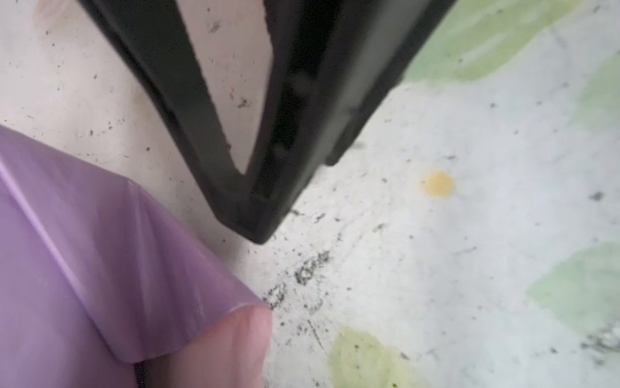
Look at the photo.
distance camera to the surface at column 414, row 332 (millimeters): 105
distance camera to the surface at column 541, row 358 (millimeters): 100
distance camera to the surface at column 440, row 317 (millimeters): 105
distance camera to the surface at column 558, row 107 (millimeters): 113
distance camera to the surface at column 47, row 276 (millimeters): 70
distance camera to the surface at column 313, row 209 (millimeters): 118
